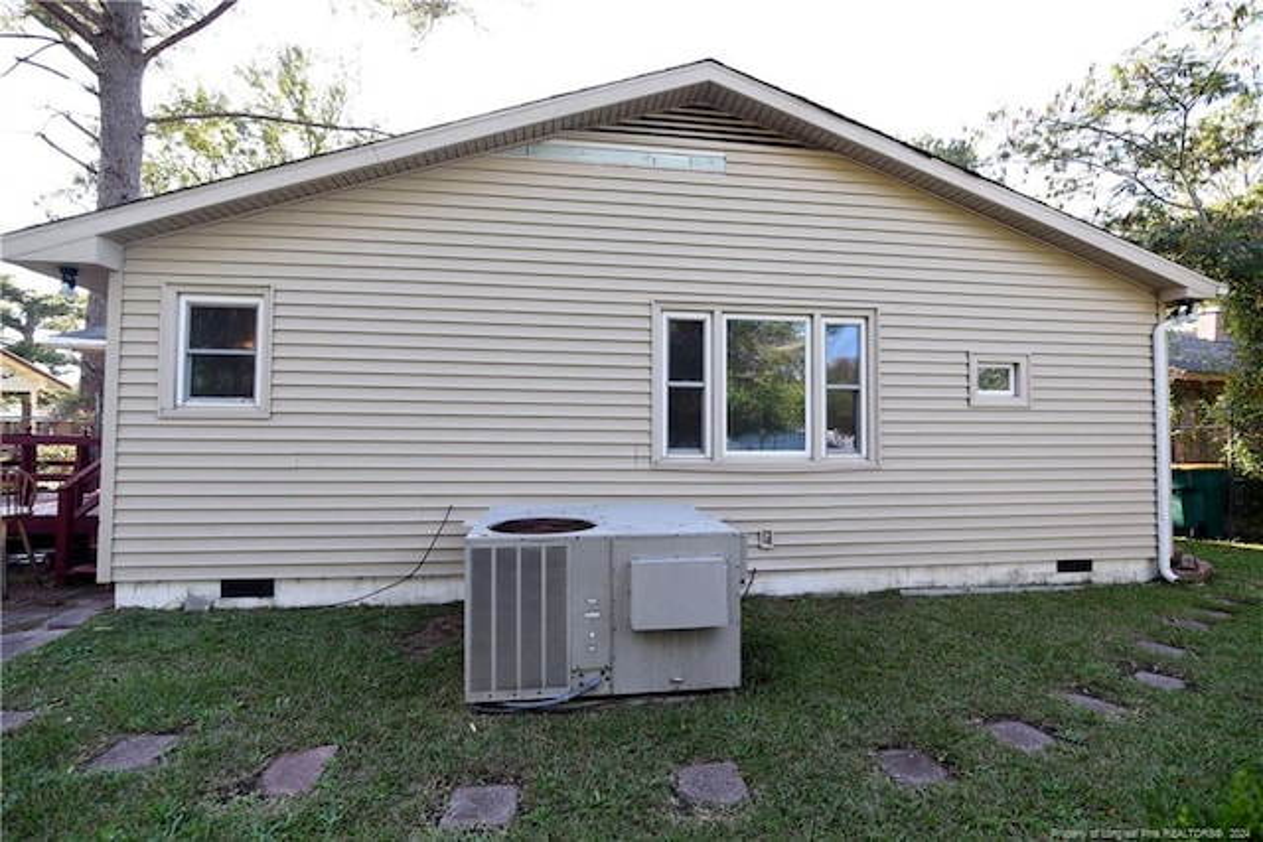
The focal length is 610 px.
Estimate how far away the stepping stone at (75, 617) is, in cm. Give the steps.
Opposite edges: (45, 624), (100, 610)
Real span ~ 39.9 cm
Span in pixels = sqrt((100 - 45)**2 + (624 - 610)**2) = 57 px
Depth = focal length * real span / span in pixels = 610 * 39.9 / 57 = 427.0 cm
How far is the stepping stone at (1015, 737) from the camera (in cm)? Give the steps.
Opposite edges: (986, 725), (1049, 747)
Real span ~ 30.8 cm
Span in pixels = sqrt((1049 - 986)**2 + (747 - 725)**2) = 67 px
Depth = focal length * real span / span in pixels = 610 * 30.8 / 67 = 280.4 cm
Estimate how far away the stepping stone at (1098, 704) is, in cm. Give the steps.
Opposite edges: (1063, 694), (1124, 714)
Real span ~ 33.0 cm
Span in pixels = sqrt((1124 - 1063)**2 + (714 - 694)**2) = 64 px
Depth = focal length * real span / span in pixels = 610 * 33.0 / 64 = 314.5 cm
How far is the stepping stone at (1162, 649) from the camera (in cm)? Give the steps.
Opposite edges: (1137, 644), (1185, 655)
Real span ~ 31.9 cm
Span in pixels = sqrt((1185 - 1137)**2 + (655 - 644)**2) = 49 px
Depth = focal length * real span / span in pixels = 610 * 31.9 / 49 = 397.1 cm
